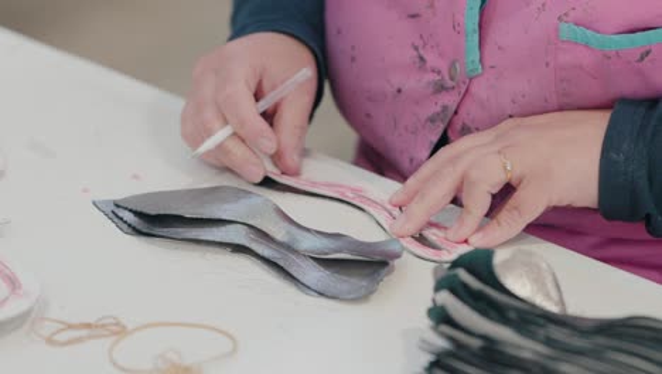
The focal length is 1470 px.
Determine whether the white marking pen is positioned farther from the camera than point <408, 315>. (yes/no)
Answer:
Yes.
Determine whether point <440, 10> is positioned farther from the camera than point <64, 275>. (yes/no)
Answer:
Yes.
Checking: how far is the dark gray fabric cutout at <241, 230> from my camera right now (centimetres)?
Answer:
Around 89.3 centimetres.
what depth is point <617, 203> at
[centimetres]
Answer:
Its depth is about 93.2 centimetres.
